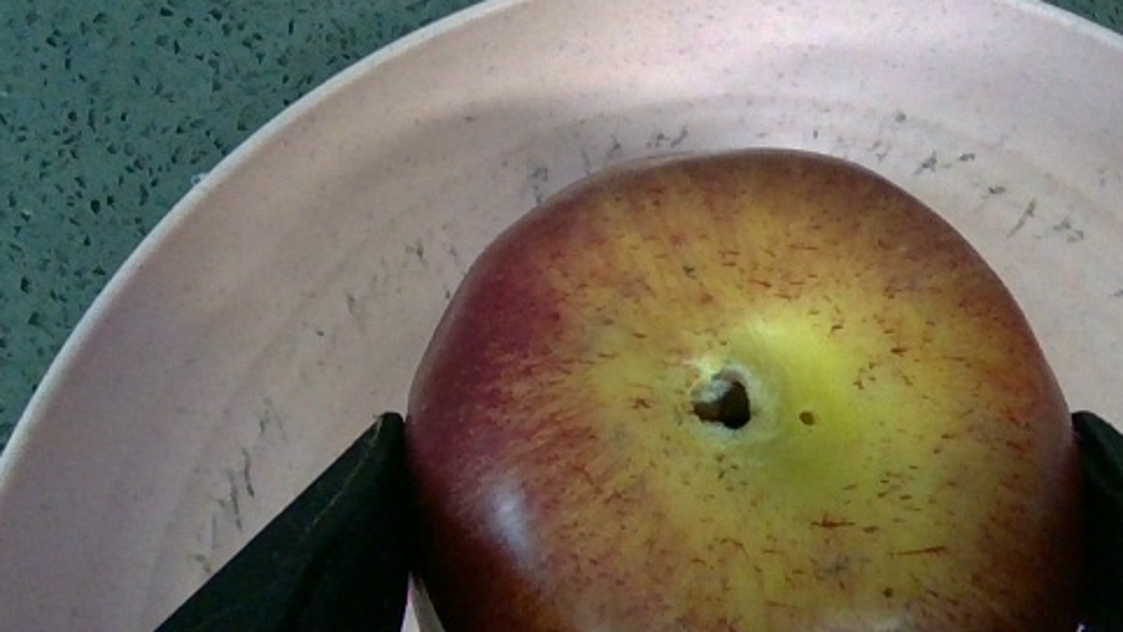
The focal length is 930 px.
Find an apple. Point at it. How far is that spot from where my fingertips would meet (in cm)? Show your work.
Where the fingertips would meet: at (722, 452), depth: about 10.2 cm
Apple: at (744, 451), depth: about 8.1 cm
Ahead = object depth - fingertip depth = 8.1 - 10.2 = -2.1 cm
Right of the fingertips: about 0.0 cm
Down from the fingertips: about -0.4 cm
Straight-line distance = sqrt(ahead^2 + right^2 + down^2) = sqrt((-2.1)^2 + 0.0^2 + (-0.4)^2) = 2.1 cm
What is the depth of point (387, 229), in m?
0.150
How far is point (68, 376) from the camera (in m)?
0.124
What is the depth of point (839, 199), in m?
0.095
